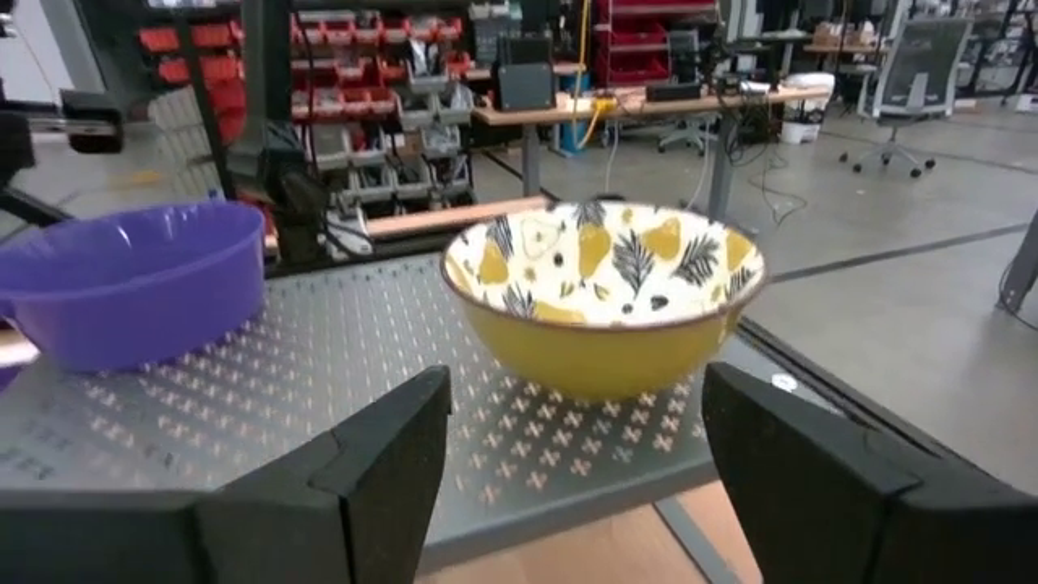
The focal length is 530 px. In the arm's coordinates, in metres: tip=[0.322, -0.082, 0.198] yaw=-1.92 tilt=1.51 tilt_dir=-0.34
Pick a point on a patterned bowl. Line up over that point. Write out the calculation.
Patterned bowl: pixel (604, 289)
Going straight down, the gripper lands: below the image
Offset right in the image: about 0.026 m
Offset up in the image: about 0.139 m
Image right, in the arm's axes = (cos(yaw), sin(yaw)) = (cos(-1.92), sin(-1.92)) = (-0.342, -0.940)
Image up, in the arm's axes = (-sin(yaw), cos(yaw)) = (0.940, -0.342)
Move = offset right * image right + offset up * image up = 0.026 * (-0.342, -0.940) + 0.139 * (0.940, -0.342) = (0.122, -0.072) m
New position = tip + move = (0.322, -0.082) + (0.122, -0.072) = (0.444, -0.154) m
Length of the move = sqrt(0.122^2 + (-0.072)^2) = 0.142 m
Lined up to begin with (within 0.02 m)? 0.142 >= 0.02, so no
